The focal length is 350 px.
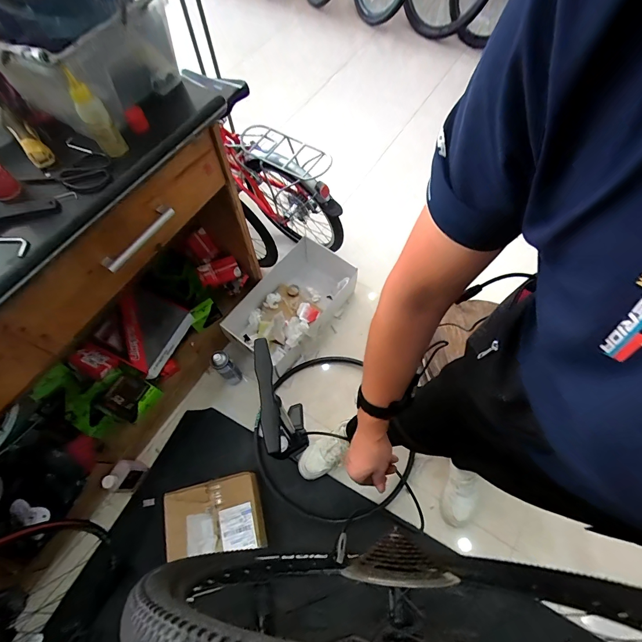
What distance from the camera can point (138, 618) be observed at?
29.3cm

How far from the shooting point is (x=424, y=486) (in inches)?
46.96

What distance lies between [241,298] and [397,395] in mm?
986

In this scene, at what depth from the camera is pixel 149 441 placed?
1248mm

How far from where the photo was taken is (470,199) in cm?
25.7

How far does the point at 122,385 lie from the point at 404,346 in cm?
104.2

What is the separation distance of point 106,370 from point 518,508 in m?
1.470

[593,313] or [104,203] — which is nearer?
[593,313]

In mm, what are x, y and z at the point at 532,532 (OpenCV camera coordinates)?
(716, 716, 1175)

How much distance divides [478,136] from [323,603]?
48.08 inches

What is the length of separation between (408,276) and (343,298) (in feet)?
3.783

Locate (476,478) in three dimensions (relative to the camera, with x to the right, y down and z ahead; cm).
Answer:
(50.1, 50.6, 111.7)

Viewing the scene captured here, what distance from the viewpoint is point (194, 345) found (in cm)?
128.3

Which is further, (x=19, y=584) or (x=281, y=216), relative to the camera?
(x=281, y=216)

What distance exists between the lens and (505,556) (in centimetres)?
114.5

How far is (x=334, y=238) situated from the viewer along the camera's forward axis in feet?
4.651

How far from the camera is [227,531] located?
104.1cm

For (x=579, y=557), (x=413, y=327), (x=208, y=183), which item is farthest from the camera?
(x=579, y=557)

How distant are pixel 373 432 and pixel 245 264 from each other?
0.922 m

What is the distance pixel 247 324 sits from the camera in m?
1.442

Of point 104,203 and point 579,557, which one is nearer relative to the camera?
point 104,203

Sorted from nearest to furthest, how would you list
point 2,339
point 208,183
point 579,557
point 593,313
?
point 593,313
point 2,339
point 208,183
point 579,557

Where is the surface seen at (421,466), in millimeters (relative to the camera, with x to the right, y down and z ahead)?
(349, 509, 1208)
